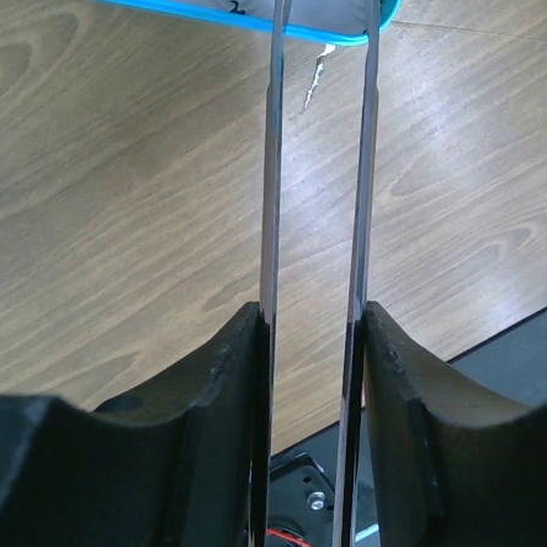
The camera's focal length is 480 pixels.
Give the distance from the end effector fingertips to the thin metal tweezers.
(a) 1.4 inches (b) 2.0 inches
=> b
